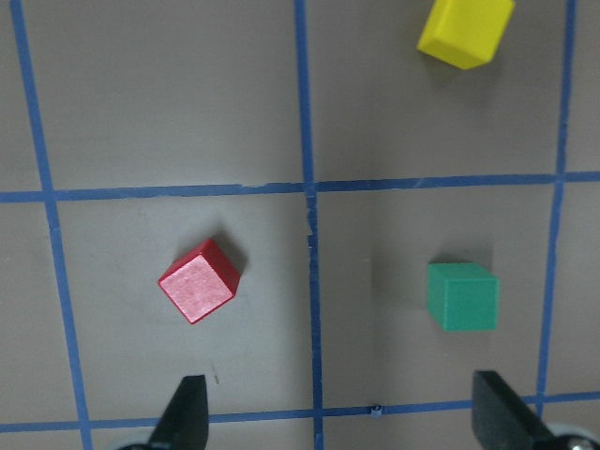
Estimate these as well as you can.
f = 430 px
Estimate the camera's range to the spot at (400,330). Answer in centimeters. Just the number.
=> 44.4
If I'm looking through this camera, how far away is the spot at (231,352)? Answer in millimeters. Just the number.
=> 441
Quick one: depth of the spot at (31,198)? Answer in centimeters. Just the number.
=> 39.8
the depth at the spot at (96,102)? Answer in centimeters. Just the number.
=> 38.4
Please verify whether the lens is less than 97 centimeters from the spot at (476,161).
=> yes
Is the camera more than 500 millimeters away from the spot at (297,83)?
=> no
